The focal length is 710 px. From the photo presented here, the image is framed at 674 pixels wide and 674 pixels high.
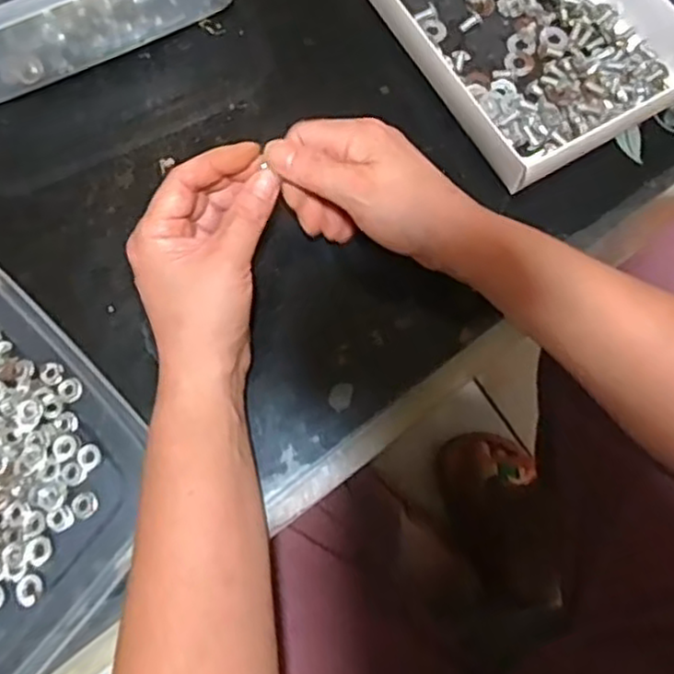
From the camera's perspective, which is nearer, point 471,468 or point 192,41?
point 192,41

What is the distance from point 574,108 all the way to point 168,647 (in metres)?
0.342

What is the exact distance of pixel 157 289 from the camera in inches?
13.66

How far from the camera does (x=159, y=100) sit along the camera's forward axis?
0.426 m

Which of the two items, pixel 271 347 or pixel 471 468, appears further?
pixel 471 468

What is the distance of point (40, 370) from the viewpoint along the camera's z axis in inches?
15.30

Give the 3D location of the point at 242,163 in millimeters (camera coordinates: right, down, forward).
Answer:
(-49, -91, 349)

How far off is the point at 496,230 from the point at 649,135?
157mm

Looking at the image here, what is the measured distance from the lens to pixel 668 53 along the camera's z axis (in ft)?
1.333

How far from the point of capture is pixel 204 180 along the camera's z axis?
1.144ft

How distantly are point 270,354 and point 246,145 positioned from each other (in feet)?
0.381

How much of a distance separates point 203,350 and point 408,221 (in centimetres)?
11.5

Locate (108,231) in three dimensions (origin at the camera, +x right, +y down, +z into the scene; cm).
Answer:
(-13.7, -6.7, 41.5)

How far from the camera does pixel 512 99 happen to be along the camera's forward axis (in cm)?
41.2

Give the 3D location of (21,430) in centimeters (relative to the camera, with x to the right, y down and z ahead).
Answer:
(-16.3, 4.2, 38.1)

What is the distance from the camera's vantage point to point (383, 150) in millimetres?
337

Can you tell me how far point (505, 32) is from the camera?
1.397 feet

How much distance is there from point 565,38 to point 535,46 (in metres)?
0.020

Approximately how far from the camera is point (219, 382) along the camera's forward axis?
0.351m

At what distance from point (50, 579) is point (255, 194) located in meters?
0.211
